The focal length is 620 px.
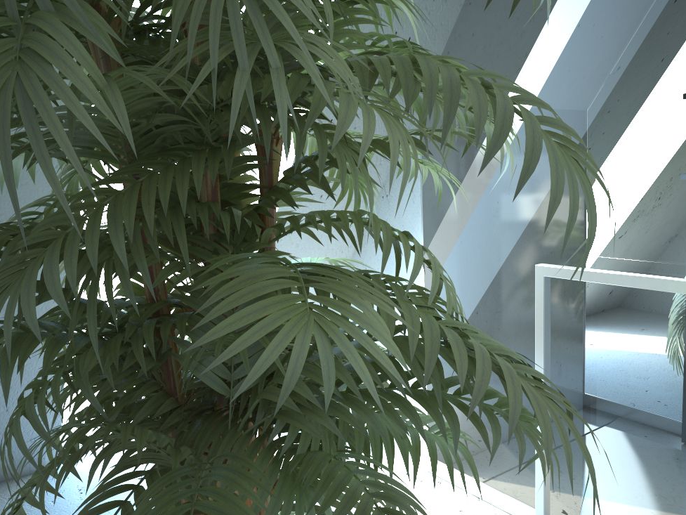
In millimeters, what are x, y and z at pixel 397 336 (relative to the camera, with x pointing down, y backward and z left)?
(89, -697, -61)

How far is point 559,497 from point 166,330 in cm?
156

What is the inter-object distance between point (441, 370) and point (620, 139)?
46.7 inches

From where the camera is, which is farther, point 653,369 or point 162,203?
point 653,369

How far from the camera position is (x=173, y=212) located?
721 mm

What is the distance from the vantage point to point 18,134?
0.73 m

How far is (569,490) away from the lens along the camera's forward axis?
6.05 ft

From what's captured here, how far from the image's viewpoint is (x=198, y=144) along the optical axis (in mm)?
757

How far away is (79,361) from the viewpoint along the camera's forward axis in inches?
27.9

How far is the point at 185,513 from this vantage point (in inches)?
32.8

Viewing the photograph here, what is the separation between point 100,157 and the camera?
0.74m

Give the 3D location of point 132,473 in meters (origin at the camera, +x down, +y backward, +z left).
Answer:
(0.28, -0.82, 0.28)

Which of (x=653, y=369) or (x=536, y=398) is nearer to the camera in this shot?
(x=536, y=398)

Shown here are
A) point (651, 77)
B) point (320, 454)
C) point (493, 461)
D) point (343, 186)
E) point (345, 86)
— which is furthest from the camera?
point (493, 461)

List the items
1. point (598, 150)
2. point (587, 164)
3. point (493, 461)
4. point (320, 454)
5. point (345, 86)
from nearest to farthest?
point (587, 164), point (345, 86), point (320, 454), point (598, 150), point (493, 461)

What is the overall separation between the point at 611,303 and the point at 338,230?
107 centimetres

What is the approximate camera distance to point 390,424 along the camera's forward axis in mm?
790

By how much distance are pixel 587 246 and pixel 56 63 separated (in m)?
0.44

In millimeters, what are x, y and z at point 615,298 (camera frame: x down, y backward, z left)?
(109, -1655, -726)

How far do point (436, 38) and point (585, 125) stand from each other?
2.00 ft

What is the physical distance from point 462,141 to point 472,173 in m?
0.11

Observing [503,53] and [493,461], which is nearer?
[503,53]

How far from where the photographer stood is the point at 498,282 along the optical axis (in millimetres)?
1974
